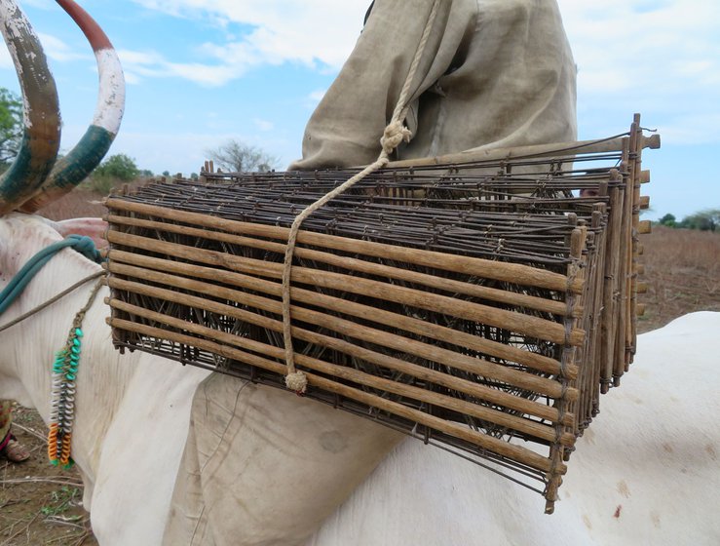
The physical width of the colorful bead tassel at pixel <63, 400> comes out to 51 mm.
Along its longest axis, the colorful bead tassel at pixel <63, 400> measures 298 mm.
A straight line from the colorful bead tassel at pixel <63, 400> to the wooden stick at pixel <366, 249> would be 909 mm long.
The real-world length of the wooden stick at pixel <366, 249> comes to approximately 610 mm.
